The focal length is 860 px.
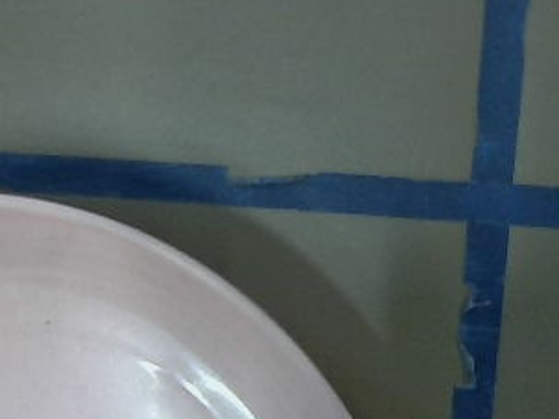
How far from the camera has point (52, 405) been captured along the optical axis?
230 mm

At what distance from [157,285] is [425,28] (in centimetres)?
8.9

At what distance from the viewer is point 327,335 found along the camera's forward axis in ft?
0.699

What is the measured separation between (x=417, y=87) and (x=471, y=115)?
1.4cm

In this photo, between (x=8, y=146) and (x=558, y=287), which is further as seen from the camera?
(x=8, y=146)

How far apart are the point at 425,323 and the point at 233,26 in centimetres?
8.5

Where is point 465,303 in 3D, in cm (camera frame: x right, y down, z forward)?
(4.5, 2.3, 20.4)

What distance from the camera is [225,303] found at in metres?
0.208

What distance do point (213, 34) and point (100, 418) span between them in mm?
104

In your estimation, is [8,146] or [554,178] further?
[8,146]

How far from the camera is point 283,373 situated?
0.692 feet

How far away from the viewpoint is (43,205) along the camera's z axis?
0.654 ft

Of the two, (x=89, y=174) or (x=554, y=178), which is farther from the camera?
(x=89, y=174)

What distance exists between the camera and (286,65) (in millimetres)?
204

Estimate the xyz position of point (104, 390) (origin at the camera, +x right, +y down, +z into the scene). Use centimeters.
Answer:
(-4.6, 4.7, 22.6)

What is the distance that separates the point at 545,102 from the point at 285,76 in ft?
0.199

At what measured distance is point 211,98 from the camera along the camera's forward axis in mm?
209

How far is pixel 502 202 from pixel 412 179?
0.022m

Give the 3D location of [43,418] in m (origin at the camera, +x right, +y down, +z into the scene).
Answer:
(-0.063, 0.056, 0.231)

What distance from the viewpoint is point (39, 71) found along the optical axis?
0.218m

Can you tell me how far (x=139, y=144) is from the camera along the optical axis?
21.5 cm
